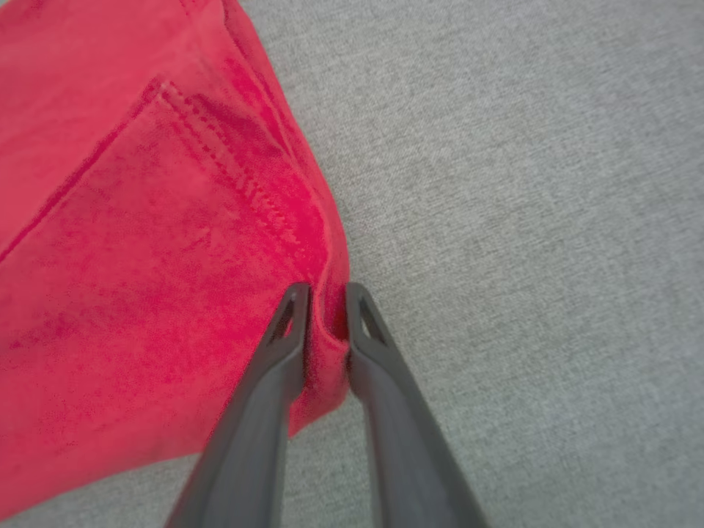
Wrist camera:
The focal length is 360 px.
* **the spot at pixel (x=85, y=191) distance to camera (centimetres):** 11.3
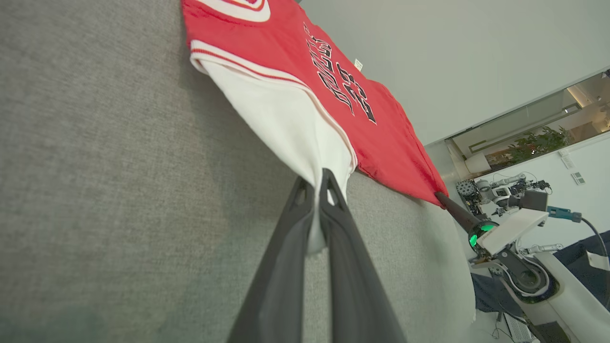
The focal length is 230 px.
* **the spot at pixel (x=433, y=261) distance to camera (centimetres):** 34.8
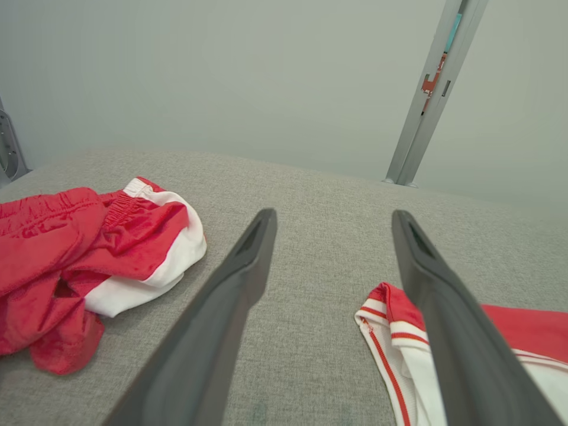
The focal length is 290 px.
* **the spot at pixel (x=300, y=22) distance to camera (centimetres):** 55.6
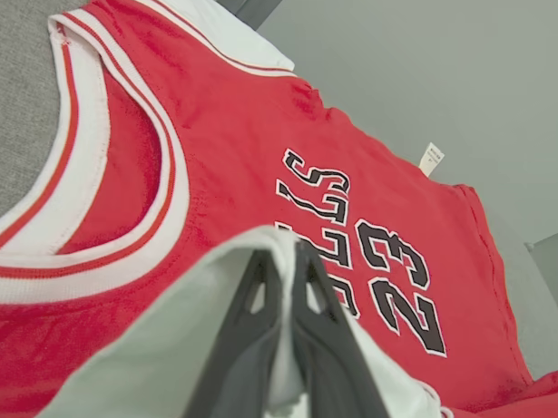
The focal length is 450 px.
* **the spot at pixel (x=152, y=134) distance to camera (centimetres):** 22.5
